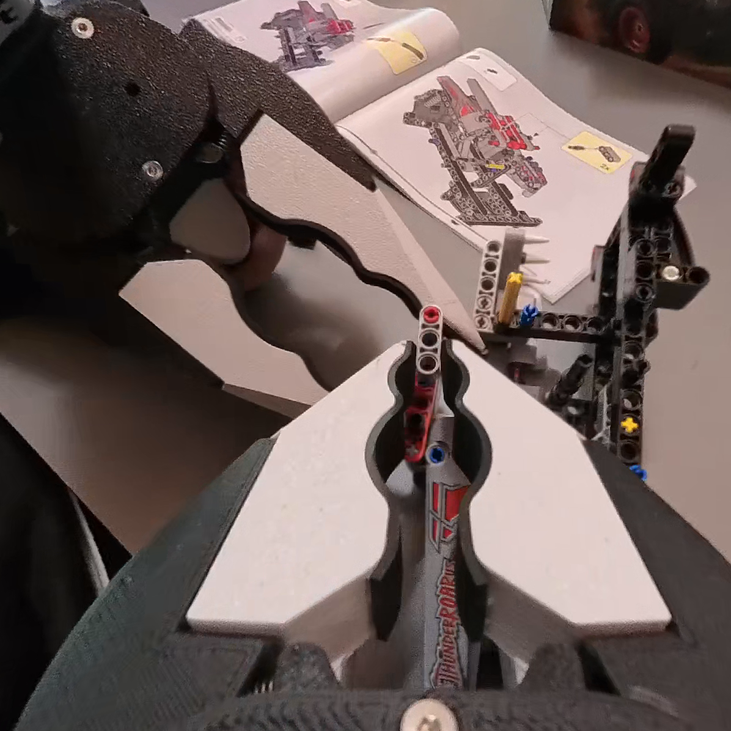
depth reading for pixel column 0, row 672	188 mm
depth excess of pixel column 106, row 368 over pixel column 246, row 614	185 mm
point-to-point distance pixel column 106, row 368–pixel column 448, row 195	200 mm
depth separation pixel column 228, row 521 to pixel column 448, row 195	207 mm
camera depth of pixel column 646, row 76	327 mm
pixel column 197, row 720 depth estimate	52 mm
